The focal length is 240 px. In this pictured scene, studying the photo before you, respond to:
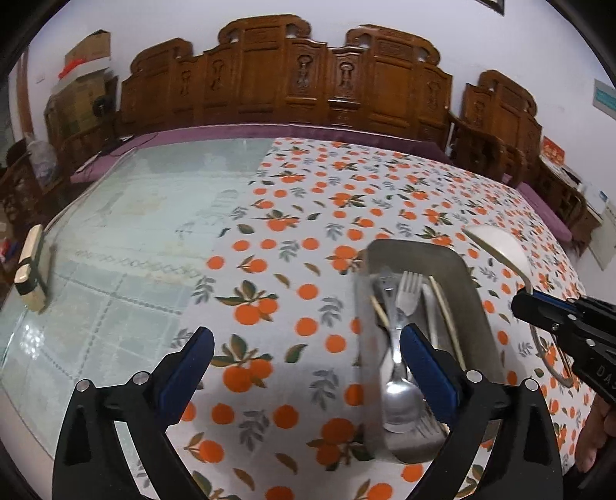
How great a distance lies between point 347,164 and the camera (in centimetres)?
48.7

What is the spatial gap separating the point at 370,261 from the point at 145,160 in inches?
25.91

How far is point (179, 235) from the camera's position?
31.1 cm

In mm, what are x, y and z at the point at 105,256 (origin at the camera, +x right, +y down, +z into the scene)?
(-321, -9, 274)

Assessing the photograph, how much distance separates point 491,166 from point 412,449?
94.2cm

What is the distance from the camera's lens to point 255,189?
0.389 m

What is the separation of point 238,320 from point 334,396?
117 mm

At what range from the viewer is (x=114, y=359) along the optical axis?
0.176m

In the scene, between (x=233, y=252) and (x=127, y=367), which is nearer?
(x=127, y=367)

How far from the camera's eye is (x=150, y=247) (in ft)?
0.959

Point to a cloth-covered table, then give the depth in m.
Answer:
(385, 184), 0.433 m

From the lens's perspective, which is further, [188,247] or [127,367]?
[188,247]

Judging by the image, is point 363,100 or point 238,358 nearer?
point 238,358

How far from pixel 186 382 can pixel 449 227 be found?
1.378 ft

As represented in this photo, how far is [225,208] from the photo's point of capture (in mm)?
354

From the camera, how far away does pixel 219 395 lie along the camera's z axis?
17.1cm

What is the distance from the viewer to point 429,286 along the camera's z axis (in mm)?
259

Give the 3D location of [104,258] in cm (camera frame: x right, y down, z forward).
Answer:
(-31.8, -0.5, 27.1)
